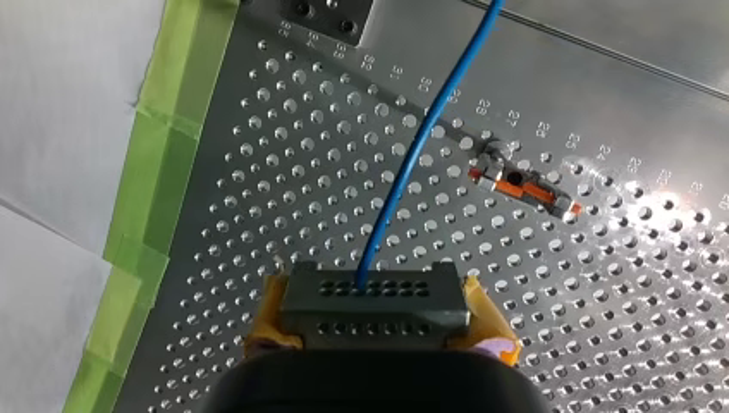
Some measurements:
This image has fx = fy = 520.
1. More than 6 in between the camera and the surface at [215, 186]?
Yes.
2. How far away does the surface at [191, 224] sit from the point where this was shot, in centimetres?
38.4 cm.
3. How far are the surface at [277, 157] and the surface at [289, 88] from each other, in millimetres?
48 mm.
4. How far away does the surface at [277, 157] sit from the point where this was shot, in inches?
14.3 in.
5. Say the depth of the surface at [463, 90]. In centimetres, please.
33.2 cm.
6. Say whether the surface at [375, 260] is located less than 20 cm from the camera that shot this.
No.
